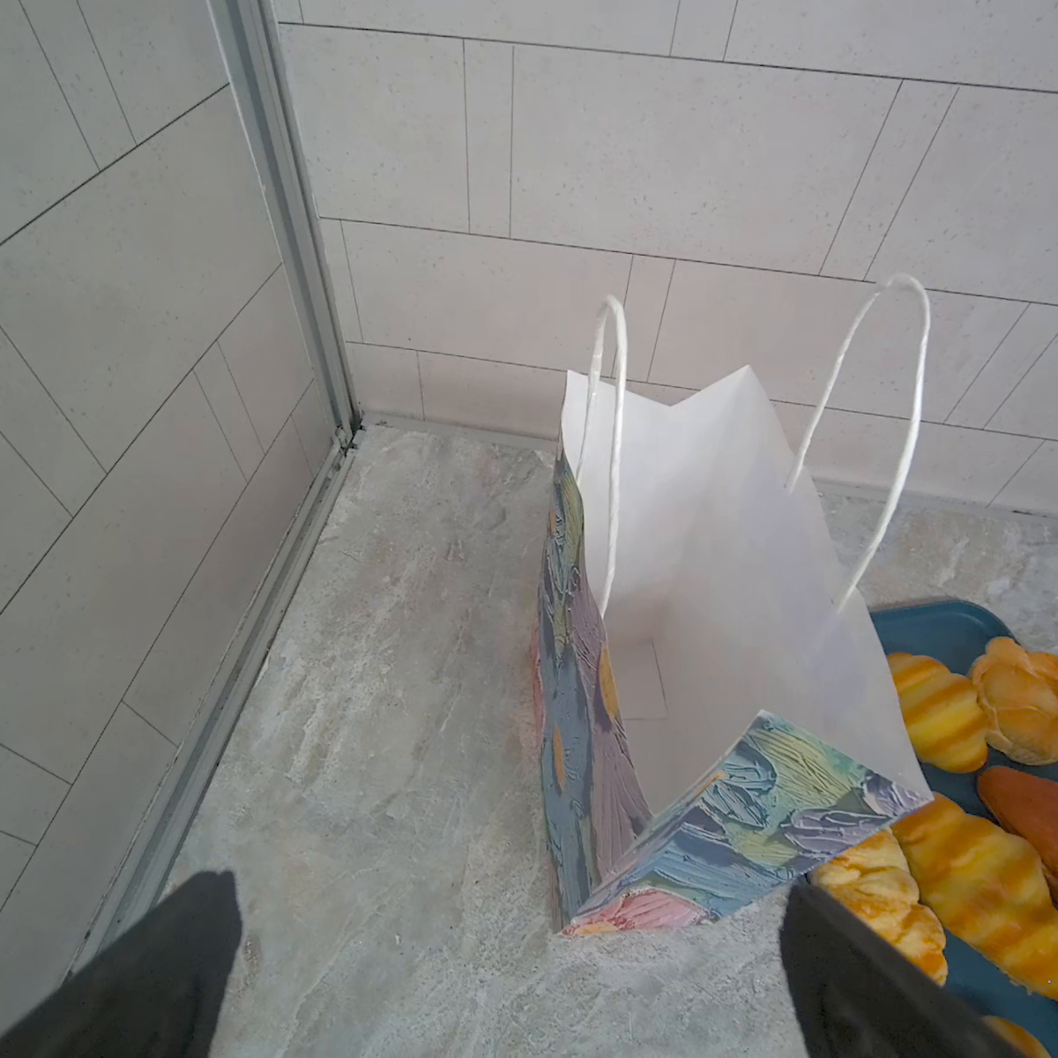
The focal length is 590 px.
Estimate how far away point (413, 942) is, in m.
0.40
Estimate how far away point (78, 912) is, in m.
0.42
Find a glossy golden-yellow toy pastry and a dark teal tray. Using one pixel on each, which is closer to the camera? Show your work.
Glossy golden-yellow toy pastry: at (973, 865), depth ≈ 38.3 cm
Dark teal tray: at (943, 629), depth ≈ 53.5 cm
Compare the depths: 38.3 < 53.5
Closer to the camera: glossy golden-yellow toy pastry
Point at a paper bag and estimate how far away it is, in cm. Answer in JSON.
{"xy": [749, 736], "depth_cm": 20.9}
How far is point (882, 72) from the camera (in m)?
0.41
